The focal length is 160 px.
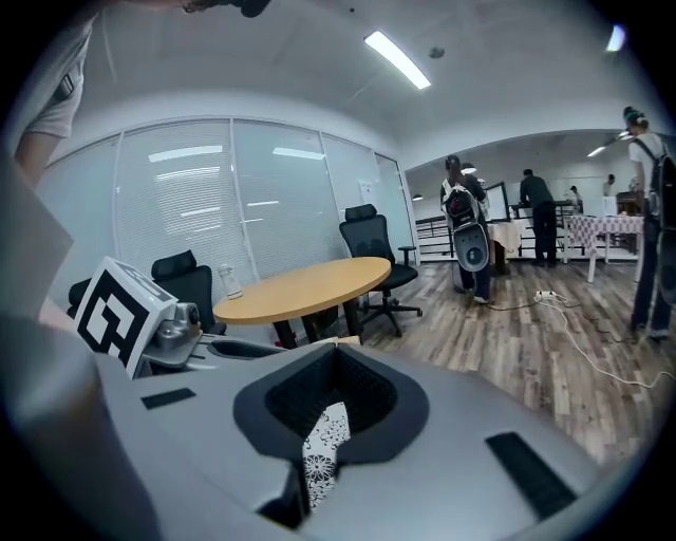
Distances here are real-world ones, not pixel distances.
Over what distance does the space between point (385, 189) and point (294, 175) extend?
1705mm

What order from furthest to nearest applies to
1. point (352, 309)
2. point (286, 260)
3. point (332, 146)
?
point (332, 146) > point (286, 260) > point (352, 309)

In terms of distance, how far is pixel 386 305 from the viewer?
1501mm

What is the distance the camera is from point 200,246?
3.326 feet

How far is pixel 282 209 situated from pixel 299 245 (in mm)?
395

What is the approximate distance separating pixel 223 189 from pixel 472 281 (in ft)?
8.94

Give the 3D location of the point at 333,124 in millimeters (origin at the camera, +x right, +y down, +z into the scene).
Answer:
(-90, -2118, 1890)

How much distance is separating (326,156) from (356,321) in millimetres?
1969

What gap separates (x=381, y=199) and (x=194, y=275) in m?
2.64

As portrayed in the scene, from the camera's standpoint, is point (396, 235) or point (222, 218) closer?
point (222, 218)

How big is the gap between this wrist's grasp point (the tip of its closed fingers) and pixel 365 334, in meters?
1.47

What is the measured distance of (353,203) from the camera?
207.6cm

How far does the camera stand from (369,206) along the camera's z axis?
1.67 meters

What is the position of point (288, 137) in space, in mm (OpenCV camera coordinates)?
(-573, -1471, 1475)

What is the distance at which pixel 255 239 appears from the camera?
4.279 feet

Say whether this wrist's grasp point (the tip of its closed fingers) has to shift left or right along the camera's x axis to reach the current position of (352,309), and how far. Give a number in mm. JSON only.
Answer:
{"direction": "right", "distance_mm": 84}

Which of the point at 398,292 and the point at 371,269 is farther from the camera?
the point at 398,292

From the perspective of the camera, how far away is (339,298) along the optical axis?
47.9 centimetres

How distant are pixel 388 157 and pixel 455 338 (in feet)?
10.58

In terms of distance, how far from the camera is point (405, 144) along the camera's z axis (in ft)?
9.25

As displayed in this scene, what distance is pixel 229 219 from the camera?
116.1cm

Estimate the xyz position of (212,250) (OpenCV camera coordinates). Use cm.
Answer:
(-101.4, -13.0, 108.0)

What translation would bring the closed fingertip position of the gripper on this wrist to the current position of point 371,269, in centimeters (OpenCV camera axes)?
(15.4, -4.0, 61.7)

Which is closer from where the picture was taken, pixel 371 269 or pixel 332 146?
pixel 371 269

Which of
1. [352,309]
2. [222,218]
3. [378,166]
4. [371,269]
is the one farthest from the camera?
[378,166]

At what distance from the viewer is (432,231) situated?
3.29 m

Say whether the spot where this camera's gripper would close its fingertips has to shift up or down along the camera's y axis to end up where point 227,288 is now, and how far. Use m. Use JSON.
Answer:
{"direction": "down", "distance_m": 0.058}
